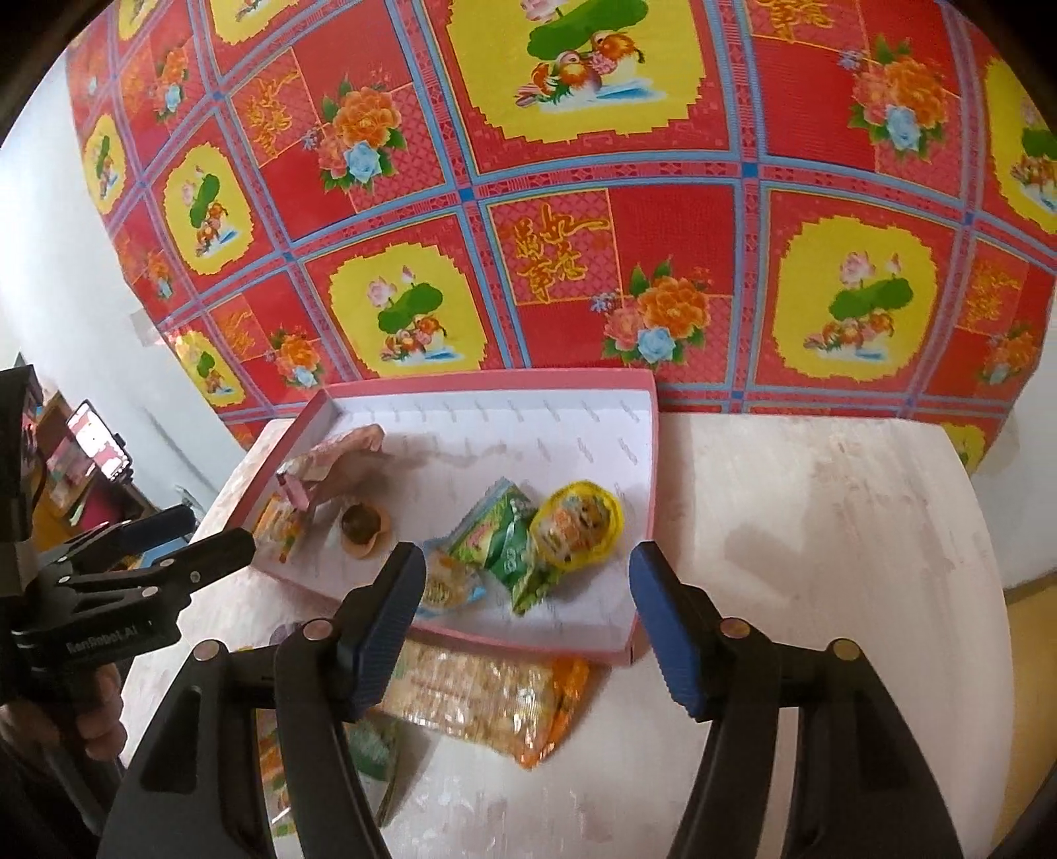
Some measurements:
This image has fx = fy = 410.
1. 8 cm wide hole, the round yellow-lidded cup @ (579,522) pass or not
yes
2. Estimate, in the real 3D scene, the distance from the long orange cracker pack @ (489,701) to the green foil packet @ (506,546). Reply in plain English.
distance from the long orange cracker pack @ (489,701) to the green foil packet @ (506,546) is roughly 7.2 cm
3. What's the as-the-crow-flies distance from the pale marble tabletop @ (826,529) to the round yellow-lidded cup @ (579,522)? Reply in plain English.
The vector from the pale marble tabletop @ (826,529) to the round yellow-lidded cup @ (579,522) has a length of 13.8 cm.
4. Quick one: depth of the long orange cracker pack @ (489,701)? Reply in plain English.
Looking through the camera, the long orange cracker pack @ (489,701) is about 14.2 cm away.
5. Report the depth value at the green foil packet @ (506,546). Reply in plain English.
The distance between the lens and the green foil packet @ (506,546) is 18.4 cm.
